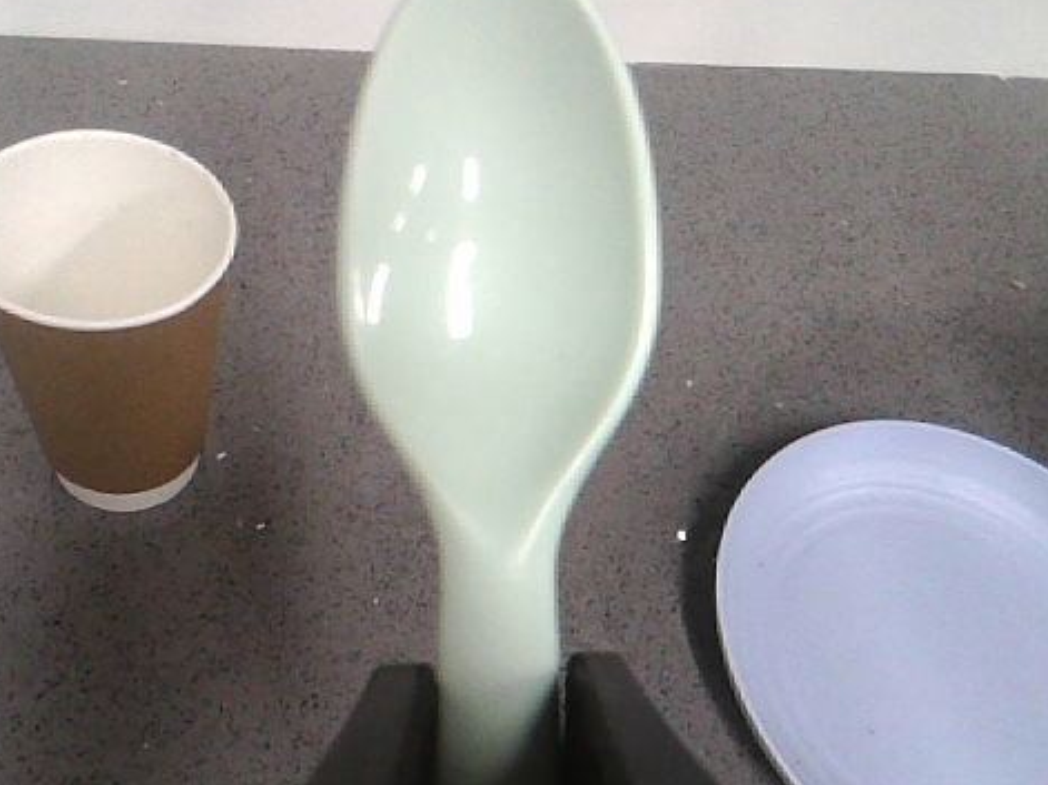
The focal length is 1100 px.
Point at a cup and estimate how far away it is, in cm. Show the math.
Location: (90, 239)
Edge pixels: (45, 134), (199, 457)
Apparent size = √((199 − 45)² + (457 − 134)²) = 358 px
Physical size ≈ 13.0 cm
Distance from the camera = focal length × physical size / apparent size = 1100 × 13.0 / 358 = 39.9 cm
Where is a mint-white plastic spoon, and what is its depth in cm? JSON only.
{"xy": [501, 276], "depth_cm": 13.3}
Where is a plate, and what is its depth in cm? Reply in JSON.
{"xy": [975, 677], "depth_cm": 46.7}
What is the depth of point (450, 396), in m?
0.13
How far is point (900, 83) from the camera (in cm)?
73.0
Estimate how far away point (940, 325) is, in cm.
60.0
